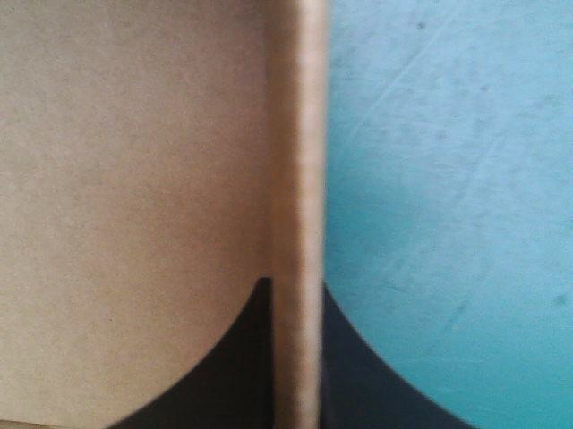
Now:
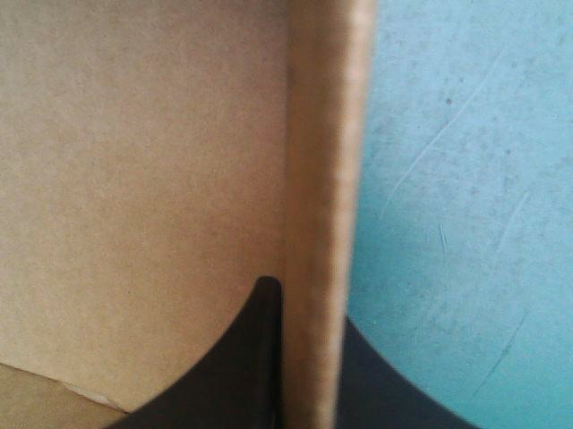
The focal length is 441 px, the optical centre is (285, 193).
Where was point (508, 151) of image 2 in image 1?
[483, 88]
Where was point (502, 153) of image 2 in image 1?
[477, 90]
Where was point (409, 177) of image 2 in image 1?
[369, 118]
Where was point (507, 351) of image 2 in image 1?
[462, 308]
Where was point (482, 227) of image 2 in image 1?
[446, 177]
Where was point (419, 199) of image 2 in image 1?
[379, 145]
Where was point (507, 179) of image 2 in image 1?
[479, 121]
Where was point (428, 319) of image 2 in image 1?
[382, 277]
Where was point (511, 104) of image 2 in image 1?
[492, 30]
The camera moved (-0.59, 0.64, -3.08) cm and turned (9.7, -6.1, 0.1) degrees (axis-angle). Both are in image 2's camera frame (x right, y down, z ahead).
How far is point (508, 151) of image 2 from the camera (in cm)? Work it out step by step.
Same point in image 1: (483, 88)
Lens distortion: small
With the camera's turn undone = (483, 88) rotated by (-9.7, 6.1, -0.1) degrees = (536, 161)
Shift in x = 536 - 508 = 28 px
Pixels from centre = 536 - 285 = 251 px
Depth = (focal length * move right - pixels from centre * move ahead) / shift = (441 * (-0.59) - 251 * (-3.08)) / 28 = (-260.19 - (-773.08)) / 28 = 512.89 / 28 = 18.3 cm
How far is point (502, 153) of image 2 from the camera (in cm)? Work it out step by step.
Same point in image 1: (477, 90)
Lens distortion: small
With the camera's turn undone = (477, 90) rotated by (-9.7, 6.1, -0.1) degrees = (530, 163)
Shift in x = 530 - 502 = 28 px
Pixels from centre = 530 - 285 = 245 px
Depth = (focal length * move right - pixels from centre * move ahead) / shift = (441 * (-0.59) - 245 * (-3.08)) / 28 = (-260.19 - (-754.6)) / 28 = 494.41 / 28 = 17.7 cm
